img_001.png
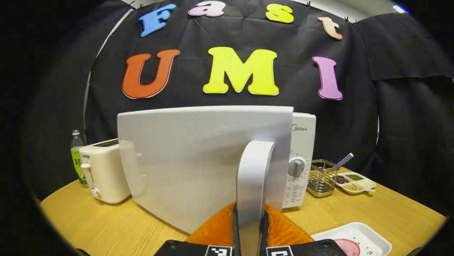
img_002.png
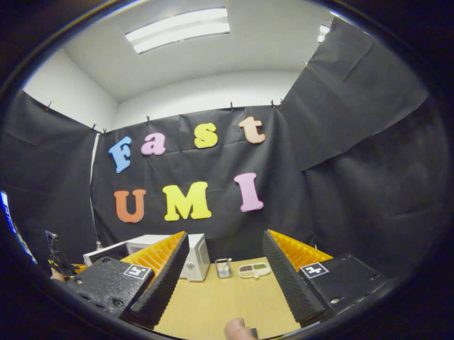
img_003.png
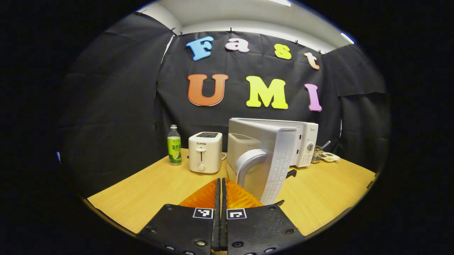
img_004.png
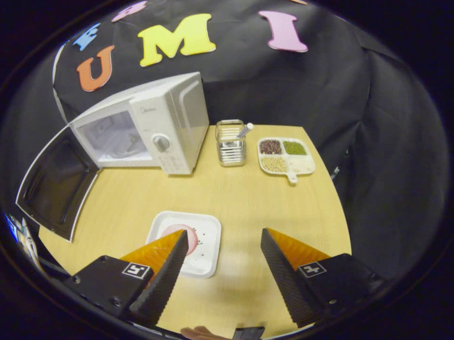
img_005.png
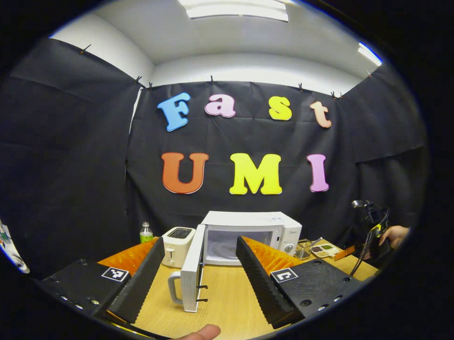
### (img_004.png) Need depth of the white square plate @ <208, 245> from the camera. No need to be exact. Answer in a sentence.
The camera is 262 mm from the white square plate @ <208, 245>.

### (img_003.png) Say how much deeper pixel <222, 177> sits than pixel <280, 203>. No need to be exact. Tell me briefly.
Something like 186 mm.

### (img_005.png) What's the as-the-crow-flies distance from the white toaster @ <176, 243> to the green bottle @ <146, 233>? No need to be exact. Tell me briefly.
Roughly 159 mm.

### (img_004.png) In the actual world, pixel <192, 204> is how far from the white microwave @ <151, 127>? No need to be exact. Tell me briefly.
216 mm or so.

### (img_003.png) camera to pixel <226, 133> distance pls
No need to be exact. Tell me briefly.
Maybe 770 mm.

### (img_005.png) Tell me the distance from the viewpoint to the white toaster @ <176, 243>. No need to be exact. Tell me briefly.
About 468 mm from the camera.

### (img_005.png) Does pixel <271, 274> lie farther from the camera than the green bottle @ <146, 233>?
No

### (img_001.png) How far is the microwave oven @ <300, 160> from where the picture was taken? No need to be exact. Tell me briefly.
Depth: 248 mm.

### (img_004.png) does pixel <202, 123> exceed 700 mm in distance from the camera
No

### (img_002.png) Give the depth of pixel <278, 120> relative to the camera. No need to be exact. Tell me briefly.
1216 mm or so.

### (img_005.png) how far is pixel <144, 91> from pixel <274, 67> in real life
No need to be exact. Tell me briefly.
Best guess: 1194 mm.

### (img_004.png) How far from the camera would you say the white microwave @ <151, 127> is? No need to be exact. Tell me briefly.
Maybe 270 mm.

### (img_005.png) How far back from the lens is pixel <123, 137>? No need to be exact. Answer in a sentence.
The camera is 806 mm from pixel <123, 137>.

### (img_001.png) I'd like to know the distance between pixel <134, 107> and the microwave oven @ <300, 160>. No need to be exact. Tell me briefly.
About 711 mm, straight-line.

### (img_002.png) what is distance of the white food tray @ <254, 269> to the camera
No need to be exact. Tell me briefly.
Around 638 mm.

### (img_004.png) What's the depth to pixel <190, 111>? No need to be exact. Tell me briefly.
360 mm from the camera.

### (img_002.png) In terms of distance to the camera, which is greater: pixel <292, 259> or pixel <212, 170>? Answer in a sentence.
My answer is pixel <212, 170>.

